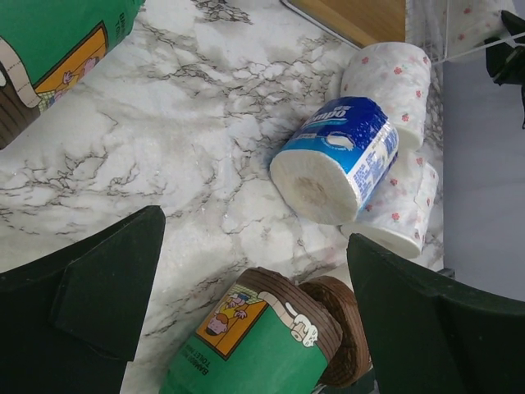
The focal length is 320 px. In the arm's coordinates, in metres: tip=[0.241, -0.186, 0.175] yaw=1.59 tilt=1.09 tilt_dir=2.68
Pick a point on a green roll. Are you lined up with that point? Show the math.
Green roll: pixel (53, 40)
Where the gripper would land if lowered straight down: (129, 227)
Error right in the image ~ -0.069 m
Error up in the image ~ 0.099 m
Image right, in the arm's axes = (cos(yaw), sin(yaw)) = (cos(1.59), sin(1.59)) = (-0.019, 1.000)
Image up, in the arm's axes = (-sin(yaw), cos(yaw)) = (-1.000, -0.019)
Move = error right * image right + error up * image up = -0.069 * (-0.019, 1.000) + 0.099 * (-1.000, -0.019) = (-0.098, -0.071) m
New position = tip + move = (0.241, -0.186) + (-0.098, -0.071) = (0.143, -0.257) m
Distance to move = sqrt((-0.098)**2 + (-0.071)**2) = 0.121 m
Lined up (within 0.02 m)? 0.121 >= 0.02, so no
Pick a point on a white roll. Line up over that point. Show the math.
White roll: pixel (394, 217)
Where the gripper would land if lowered straight down: (129, 227)
Error right in the image ~ 0.290 m
Error up in the image ~ 0.004 m
Image right, in the arm's axes = (cos(yaw), sin(yaw)) = (cos(1.59), sin(1.59)) = (-0.019, 1.000)
Image up, in the arm's axes = (-sin(yaw), cos(yaw)) = (-1.000, -0.019)
Move = error right * image right + error up * image up = 0.290 * (-0.019, 1.000) + 0.004 * (-1.000, -0.019) = (-0.010, 0.290) m
New position = tip + move = (0.241, -0.186) + (-0.010, 0.290) = (0.231, 0.104) m
Distance to move = sqrt((-0.010)**2 + 0.290**2) = 0.290 m
Lined up before the move (within 0.02 m)? 0.290 >= 0.02, so no
